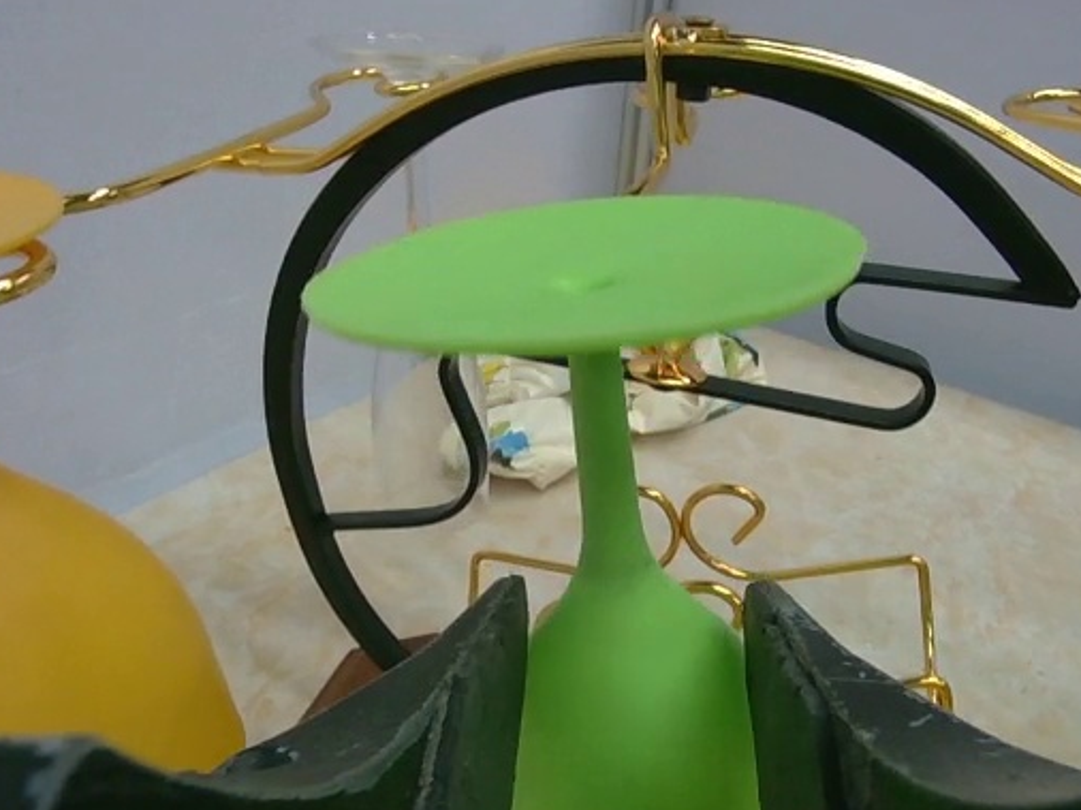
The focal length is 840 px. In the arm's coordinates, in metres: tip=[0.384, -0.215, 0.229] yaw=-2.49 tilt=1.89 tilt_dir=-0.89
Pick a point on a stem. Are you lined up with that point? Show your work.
Stem: at (614, 550)
Going straight down, the gripper lands at: (638, 600)
Offset right in the picture ~ -0.004 m
Offset up in the picture ~ -0.009 m, ignoring height (the point only appears above the landing spot because of the viewpoint)
Picture right, in the arm's axes = (cos(yaw), sin(yaw)) = (cos(-2.49), sin(-2.49)) = (-0.795, -0.606)
Picture up, in the arm's axes = (-sin(yaw), cos(yaw)) = (0.606, -0.795)
Move = offset right * picture right + offset up * picture up = -0.004 * (-0.795, -0.606) + (-0.009) * (0.606, -0.795) = (-0.002, 0.010) m
Target = tip + move = (0.384, -0.215) + (-0.002, 0.010) = (0.382, -0.205) m
Distance to move = sqrt((-0.002)**2 + 0.010**2) = 0.010 m
Lined up (within 0.02 m)? 0.010 < 0.02, so yes
